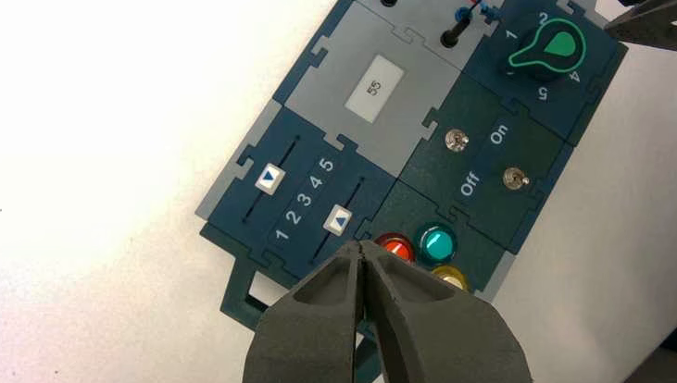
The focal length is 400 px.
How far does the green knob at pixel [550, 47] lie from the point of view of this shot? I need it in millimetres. 300 mm
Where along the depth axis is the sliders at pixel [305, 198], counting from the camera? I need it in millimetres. 291 mm
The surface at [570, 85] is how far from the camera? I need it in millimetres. 321 mm
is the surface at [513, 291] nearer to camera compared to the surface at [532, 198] no
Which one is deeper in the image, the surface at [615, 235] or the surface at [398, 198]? the surface at [615, 235]
